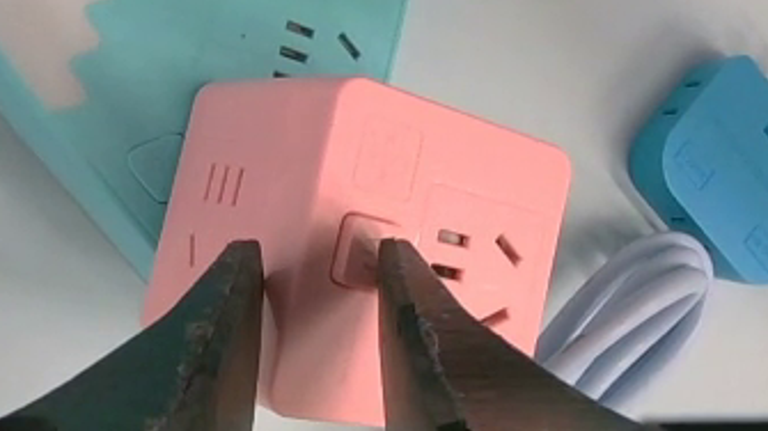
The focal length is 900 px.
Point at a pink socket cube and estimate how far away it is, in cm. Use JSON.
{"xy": [315, 168], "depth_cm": 15.1}
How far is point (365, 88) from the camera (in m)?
0.154
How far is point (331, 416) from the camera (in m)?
0.151
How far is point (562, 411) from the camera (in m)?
0.078
